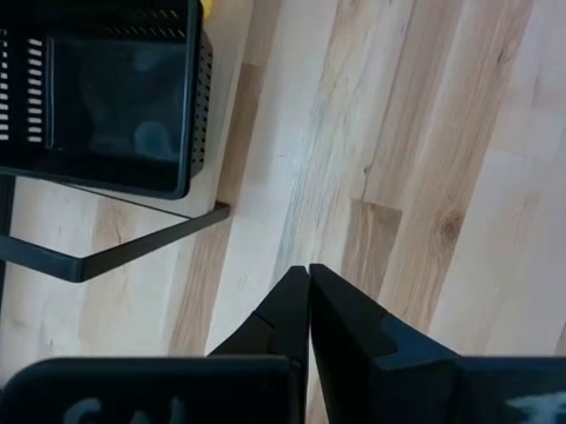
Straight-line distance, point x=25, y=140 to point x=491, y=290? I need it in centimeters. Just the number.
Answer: 36.7
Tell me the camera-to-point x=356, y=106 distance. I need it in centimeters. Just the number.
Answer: 29.7
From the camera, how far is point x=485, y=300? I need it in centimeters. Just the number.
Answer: 29.3
